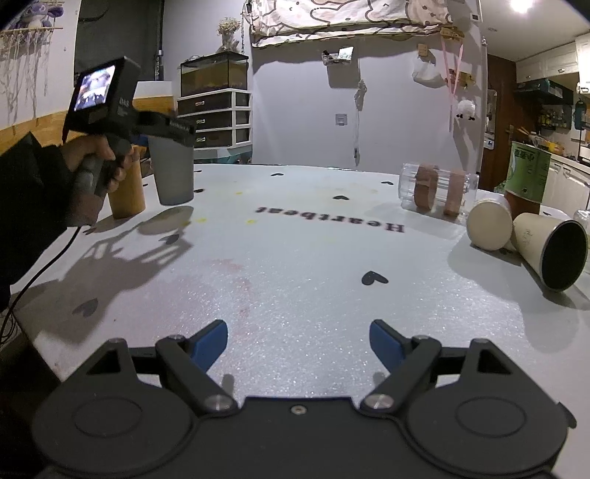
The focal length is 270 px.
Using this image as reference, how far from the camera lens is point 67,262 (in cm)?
26.8

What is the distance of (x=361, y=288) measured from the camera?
0.234 meters

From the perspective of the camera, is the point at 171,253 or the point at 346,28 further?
the point at 346,28

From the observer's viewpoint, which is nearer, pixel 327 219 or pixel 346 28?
pixel 327 219

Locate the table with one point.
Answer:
[295,265]

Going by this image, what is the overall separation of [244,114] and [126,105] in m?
1.141

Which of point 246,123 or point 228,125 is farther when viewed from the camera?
point 246,123

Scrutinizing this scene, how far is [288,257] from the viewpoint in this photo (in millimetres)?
283

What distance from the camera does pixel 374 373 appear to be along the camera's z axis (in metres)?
0.155

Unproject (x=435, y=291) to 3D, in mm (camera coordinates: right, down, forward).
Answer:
(121, 33, 226)

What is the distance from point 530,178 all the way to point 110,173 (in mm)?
557

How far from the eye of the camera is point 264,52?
1082 mm

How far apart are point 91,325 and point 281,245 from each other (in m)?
0.216

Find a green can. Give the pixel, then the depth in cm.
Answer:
(526, 173), 29.1 cm

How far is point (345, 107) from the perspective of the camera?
1.117 metres

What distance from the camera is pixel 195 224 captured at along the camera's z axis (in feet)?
1.192

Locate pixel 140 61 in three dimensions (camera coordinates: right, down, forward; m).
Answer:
(-0.936, -1.126, 1.081)

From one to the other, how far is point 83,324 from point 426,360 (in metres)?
0.254

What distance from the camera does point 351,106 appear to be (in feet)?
3.631
